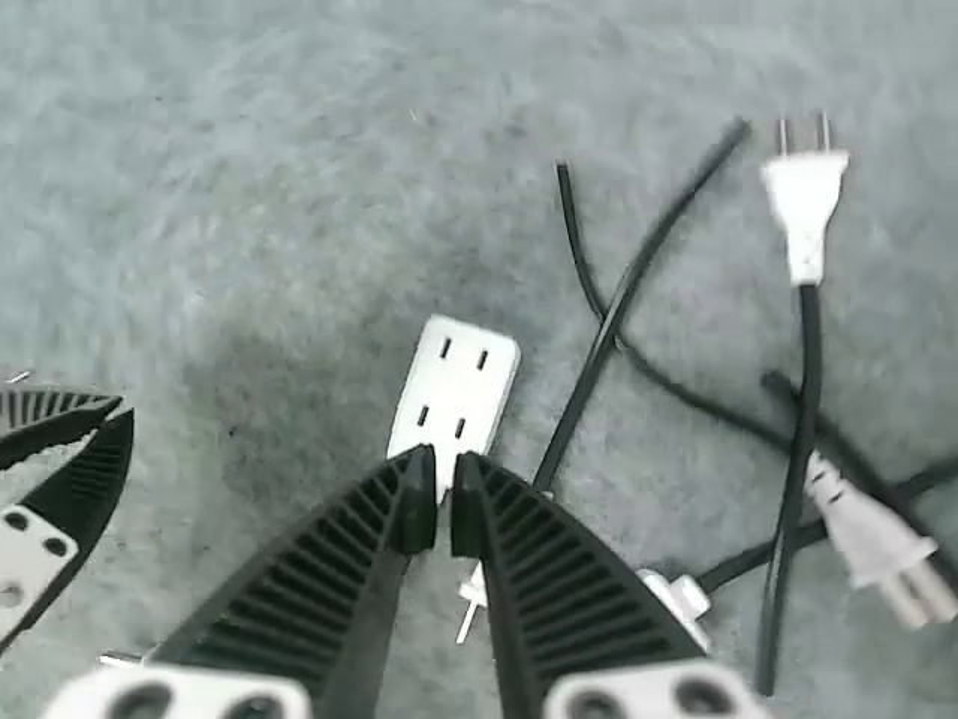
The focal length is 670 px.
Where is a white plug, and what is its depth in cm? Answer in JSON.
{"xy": [803, 180], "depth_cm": 20.9}
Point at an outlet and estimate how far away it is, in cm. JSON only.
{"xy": [464, 367], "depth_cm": 20.6}
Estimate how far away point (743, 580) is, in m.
0.208
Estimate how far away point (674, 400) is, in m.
0.217
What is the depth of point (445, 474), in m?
0.204
